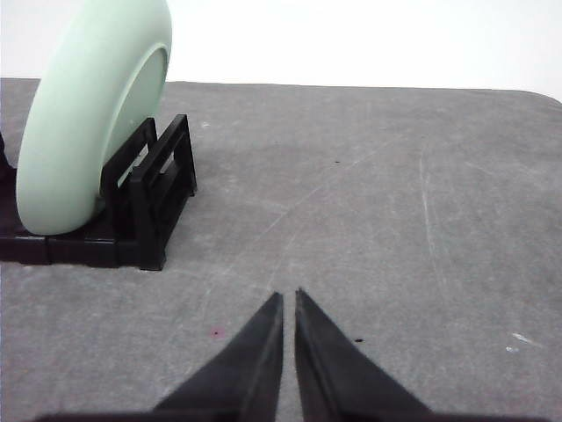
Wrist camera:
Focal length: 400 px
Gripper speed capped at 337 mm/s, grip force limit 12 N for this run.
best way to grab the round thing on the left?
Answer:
Grip its rim gently
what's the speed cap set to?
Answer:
337 mm/s
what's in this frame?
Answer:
A pale green plate stands in a black rack on a scuffed grey surface, with dark gripper fingers at the bottom edge.
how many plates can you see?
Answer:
There is one plate.
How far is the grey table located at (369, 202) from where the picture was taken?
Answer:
About 38.3 centimeters.
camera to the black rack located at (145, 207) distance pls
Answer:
About 27.0 centimeters.
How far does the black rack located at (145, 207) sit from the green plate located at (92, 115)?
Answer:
About 7.1 centimeters.
